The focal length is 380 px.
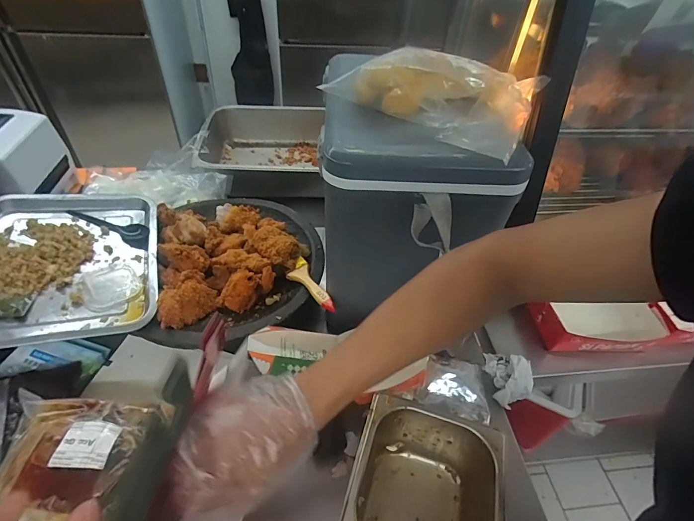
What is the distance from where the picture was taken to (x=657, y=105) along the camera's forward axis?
578 mm

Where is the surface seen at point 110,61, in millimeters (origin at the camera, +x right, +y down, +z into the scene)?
(-1033, -866, 1642)

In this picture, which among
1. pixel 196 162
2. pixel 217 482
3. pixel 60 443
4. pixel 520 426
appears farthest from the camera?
pixel 520 426

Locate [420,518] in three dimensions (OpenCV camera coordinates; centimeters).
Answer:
(9.1, 32.0, 46.6)

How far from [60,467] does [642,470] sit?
1.66m

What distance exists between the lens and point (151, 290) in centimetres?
57.3

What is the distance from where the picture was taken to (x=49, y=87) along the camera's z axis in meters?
1.69

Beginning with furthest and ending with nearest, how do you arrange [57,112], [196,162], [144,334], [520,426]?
1. [57,112]
2. [520,426]
3. [196,162]
4. [144,334]

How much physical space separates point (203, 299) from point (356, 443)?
31.3 cm

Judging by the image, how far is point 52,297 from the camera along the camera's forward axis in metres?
0.55

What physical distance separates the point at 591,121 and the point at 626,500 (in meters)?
1.38

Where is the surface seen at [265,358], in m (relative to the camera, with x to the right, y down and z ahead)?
(-0.104, 0.125, 0.478)

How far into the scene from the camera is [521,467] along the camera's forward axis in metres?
0.50

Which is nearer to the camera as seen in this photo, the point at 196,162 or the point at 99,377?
the point at 99,377

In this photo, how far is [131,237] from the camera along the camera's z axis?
0.65 m

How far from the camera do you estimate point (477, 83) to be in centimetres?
48.3

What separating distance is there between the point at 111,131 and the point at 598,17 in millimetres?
2143

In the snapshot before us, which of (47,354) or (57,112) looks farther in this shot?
(57,112)

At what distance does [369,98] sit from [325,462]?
0.47 m

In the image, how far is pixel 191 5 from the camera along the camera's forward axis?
2.01 meters

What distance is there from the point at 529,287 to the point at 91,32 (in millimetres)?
1990

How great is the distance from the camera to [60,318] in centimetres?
53.0

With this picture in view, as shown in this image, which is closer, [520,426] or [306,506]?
[306,506]
